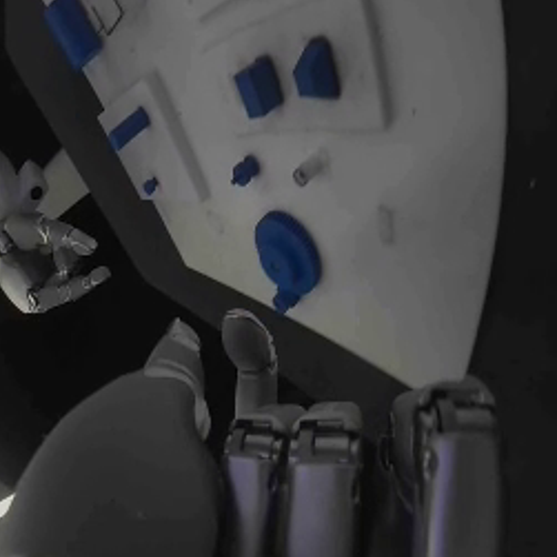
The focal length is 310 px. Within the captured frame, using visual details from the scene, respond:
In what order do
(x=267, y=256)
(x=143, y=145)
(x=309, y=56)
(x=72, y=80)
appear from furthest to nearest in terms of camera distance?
(x=72, y=80)
(x=143, y=145)
(x=267, y=256)
(x=309, y=56)

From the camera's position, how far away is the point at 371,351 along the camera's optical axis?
0.840ft

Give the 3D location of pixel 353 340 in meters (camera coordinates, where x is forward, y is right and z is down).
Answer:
(0.266, 0.067, 0.041)

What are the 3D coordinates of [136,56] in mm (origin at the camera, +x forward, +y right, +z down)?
(233, -112, -164)

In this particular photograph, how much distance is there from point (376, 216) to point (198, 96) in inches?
5.70

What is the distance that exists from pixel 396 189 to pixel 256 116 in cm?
7.9

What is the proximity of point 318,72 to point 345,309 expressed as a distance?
6.13 inches

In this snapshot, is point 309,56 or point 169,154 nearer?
point 309,56

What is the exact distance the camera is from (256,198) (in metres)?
0.250

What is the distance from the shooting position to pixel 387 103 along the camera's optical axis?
0.136 m

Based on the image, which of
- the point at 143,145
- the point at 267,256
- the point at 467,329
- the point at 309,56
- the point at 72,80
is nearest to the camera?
the point at 309,56

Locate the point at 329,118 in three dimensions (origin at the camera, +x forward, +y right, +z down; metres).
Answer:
(0.155, 0.028, -0.066)

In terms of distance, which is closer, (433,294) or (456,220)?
(456,220)

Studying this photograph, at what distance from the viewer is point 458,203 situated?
0.460 ft

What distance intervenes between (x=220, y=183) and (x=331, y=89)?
150mm

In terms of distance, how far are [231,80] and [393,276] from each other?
5.45 inches

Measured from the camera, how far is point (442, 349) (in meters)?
0.194

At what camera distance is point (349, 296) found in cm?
23.9

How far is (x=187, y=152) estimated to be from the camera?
0.265 metres

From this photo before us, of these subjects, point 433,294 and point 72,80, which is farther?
point 72,80

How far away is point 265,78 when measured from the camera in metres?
0.157

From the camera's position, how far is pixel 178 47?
20.0cm
